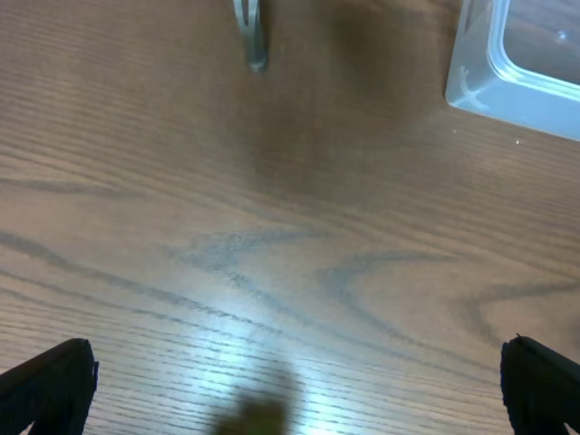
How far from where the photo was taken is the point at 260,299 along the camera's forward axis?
0.303 m

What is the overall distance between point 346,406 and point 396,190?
0.173 meters

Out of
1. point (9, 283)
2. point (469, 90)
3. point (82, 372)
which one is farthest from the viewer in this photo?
point (9, 283)

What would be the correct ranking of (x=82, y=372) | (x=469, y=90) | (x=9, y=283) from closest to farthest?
(x=82, y=372)
(x=469, y=90)
(x=9, y=283)

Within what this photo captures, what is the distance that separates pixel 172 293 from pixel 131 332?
0.141 feet

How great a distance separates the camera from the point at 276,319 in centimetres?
30.3

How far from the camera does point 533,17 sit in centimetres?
30.5

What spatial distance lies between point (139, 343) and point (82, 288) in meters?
0.060

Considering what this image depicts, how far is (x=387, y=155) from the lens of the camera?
305 millimetres

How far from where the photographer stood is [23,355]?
301 mm

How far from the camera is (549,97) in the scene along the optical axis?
0.220 metres

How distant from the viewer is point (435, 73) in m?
0.306

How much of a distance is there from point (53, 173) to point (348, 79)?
23.6 centimetres

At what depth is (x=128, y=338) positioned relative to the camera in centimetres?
30.1

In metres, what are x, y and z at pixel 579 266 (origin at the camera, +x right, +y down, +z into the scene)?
(0.235, 0.040, 0.305)

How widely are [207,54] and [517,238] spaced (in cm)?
28.4

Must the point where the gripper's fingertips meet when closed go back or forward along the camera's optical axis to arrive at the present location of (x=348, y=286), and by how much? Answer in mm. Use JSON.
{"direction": "forward", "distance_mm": 208}

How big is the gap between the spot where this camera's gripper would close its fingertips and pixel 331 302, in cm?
21.2

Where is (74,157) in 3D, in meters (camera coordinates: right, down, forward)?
(-0.162, -0.045, 0.302)

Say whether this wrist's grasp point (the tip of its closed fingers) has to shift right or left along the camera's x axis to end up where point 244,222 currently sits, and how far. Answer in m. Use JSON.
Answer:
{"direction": "left", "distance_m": 0.038}

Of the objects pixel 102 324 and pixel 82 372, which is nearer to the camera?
pixel 82 372

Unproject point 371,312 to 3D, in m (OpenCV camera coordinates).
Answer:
(0.064, 0.074, 0.303)

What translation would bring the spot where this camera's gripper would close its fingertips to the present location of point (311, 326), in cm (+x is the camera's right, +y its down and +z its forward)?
(1.3, 5.1, 20.8)

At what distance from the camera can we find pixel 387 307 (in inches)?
11.95

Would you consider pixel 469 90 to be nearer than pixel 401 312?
Yes

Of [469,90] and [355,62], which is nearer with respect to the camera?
[469,90]

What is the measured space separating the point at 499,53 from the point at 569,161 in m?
0.156
